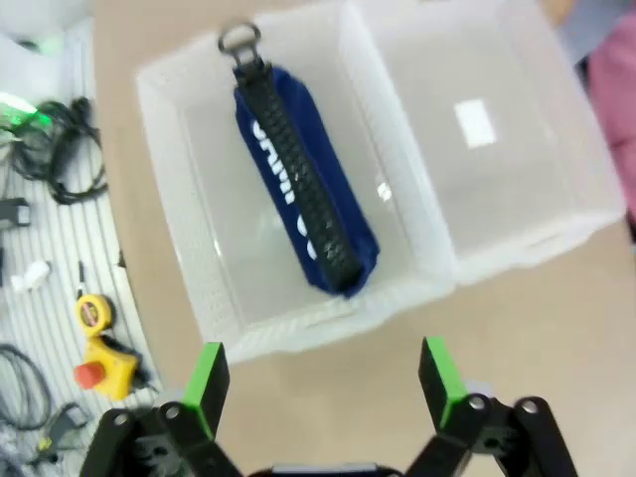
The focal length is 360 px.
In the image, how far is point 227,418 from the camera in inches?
14.13

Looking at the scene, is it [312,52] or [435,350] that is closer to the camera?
[435,350]

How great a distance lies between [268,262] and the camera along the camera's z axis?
359mm

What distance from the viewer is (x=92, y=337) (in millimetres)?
468

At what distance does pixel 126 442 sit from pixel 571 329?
43.7 centimetres

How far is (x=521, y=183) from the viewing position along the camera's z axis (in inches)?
13.69

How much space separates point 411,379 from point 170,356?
0.261 metres

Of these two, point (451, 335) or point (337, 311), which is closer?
point (337, 311)

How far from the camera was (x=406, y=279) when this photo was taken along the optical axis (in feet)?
1.142

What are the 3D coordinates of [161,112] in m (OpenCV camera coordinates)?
(-0.158, -0.134, 0.325)

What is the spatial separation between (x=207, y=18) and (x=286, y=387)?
0.439 meters

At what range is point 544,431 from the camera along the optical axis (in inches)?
2.97

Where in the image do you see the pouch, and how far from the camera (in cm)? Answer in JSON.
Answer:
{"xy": [303, 194], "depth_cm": 26.7}

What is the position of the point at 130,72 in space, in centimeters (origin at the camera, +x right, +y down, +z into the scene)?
(-23.4, -21.7, 37.4)

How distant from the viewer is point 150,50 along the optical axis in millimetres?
373

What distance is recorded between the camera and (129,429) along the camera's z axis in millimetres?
83

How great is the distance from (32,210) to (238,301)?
49.4 centimetres

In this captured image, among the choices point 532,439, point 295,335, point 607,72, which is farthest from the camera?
point 607,72
